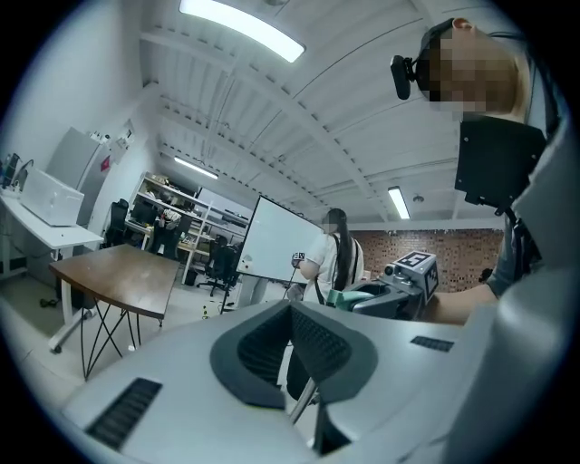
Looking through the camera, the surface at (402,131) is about 6 feet away.
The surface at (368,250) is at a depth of 16 feet.
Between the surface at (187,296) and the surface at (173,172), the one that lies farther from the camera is the surface at (173,172).
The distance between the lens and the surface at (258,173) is 15 feet.
